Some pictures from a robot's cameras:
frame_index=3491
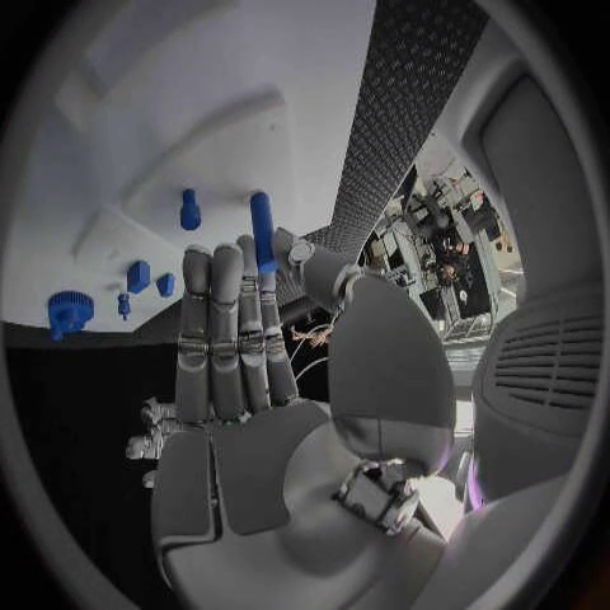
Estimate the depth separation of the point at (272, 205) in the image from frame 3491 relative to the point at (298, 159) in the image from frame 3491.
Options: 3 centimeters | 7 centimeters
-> 3 centimeters
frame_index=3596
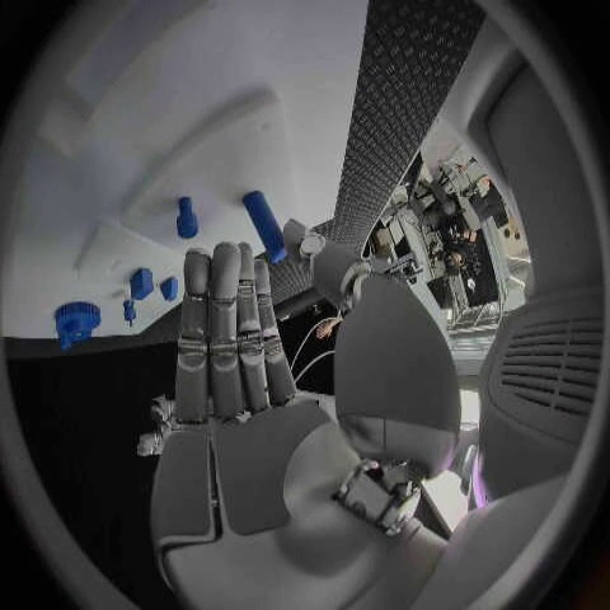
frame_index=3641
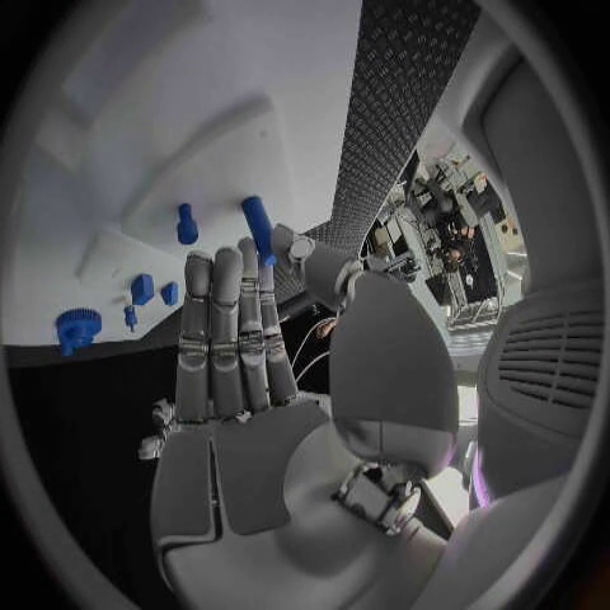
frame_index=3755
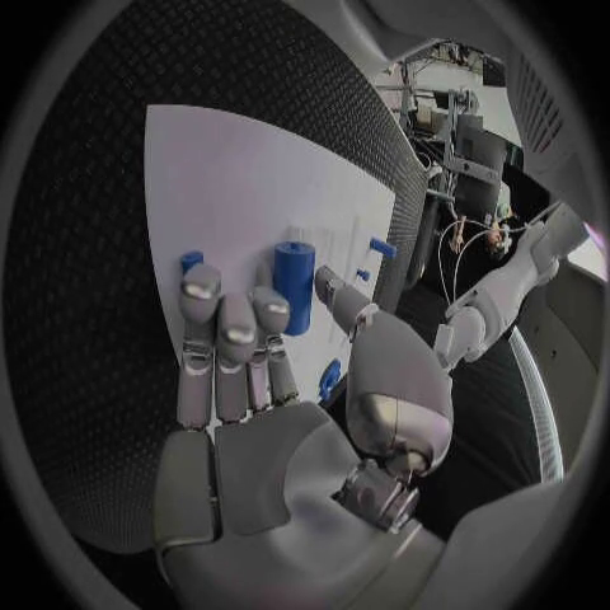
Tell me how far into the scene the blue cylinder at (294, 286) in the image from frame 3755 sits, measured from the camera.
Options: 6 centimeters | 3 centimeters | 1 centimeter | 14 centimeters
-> 14 centimeters
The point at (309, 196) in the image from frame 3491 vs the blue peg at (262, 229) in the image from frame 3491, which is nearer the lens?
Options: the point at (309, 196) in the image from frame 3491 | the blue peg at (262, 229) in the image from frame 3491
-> the blue peg at (262, 229) in the image from frame 3491
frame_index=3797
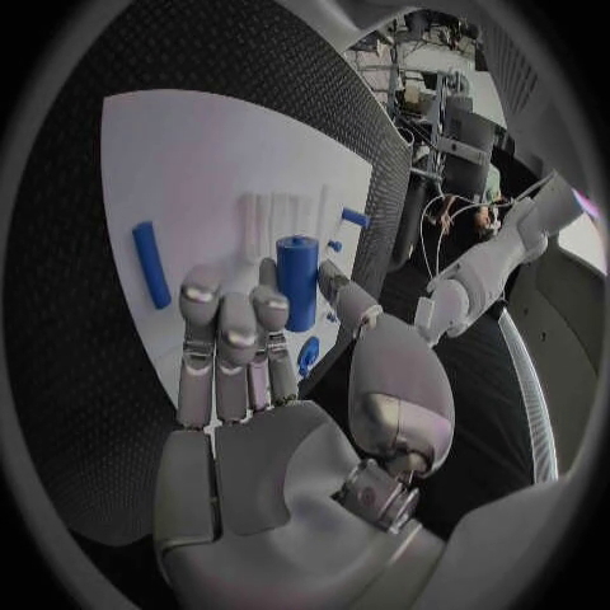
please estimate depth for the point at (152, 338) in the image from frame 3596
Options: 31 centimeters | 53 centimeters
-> 31 centimeters
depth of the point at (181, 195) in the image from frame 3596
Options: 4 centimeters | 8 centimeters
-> 8 centimeters
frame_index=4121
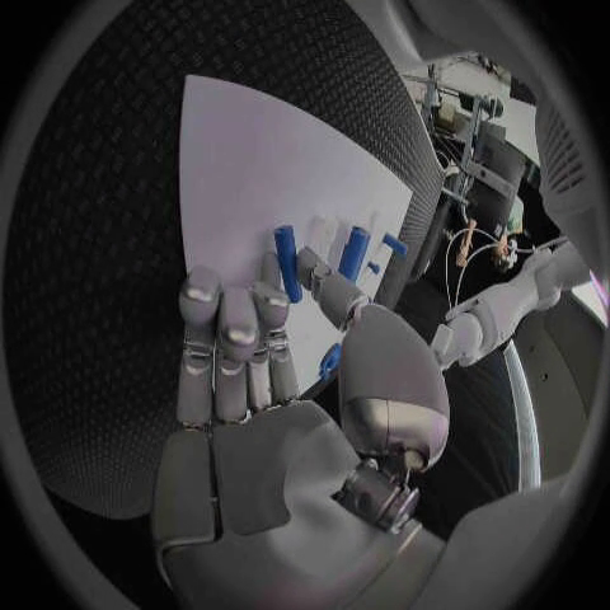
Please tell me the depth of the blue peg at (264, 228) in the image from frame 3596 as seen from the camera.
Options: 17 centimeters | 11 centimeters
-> 11 centimeters
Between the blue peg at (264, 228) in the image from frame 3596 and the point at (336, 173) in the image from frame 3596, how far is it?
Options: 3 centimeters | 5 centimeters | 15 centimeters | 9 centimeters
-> 9 centimeters
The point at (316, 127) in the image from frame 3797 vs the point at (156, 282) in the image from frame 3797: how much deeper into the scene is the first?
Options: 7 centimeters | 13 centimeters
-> 7 centimeters
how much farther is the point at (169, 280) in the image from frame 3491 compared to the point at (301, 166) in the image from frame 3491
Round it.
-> 3 centimeters
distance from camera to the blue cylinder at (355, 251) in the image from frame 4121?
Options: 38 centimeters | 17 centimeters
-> 17 centimeters
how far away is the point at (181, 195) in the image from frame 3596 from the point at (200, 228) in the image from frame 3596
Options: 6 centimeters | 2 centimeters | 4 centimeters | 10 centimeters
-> 4 centimeters
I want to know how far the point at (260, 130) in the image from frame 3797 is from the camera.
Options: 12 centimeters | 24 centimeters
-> 12 centimeters
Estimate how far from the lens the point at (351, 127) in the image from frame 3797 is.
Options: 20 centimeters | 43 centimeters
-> 20 centimeters
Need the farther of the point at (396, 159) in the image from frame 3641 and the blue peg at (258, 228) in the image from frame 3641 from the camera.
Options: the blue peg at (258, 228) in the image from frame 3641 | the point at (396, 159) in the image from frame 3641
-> the point at (396, 159) in the image from frame 3641
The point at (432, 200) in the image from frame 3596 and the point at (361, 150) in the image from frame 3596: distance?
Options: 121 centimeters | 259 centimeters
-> 259 centimeters
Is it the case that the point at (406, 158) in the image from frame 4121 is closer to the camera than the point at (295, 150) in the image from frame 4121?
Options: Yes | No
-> No
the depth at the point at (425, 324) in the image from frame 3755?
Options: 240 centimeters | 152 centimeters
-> 152 centimeters
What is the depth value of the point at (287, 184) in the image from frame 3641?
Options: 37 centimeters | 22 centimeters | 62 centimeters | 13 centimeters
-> 13 centimeters
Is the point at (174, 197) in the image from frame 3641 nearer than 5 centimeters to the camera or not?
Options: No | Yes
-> No
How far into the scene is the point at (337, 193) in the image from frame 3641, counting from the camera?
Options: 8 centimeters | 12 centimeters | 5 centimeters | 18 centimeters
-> 18 centimeters
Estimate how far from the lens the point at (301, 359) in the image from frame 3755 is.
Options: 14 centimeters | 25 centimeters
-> 25 centimeters
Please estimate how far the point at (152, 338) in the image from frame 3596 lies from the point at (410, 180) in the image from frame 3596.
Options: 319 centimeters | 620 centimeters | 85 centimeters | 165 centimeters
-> 165 centimeters
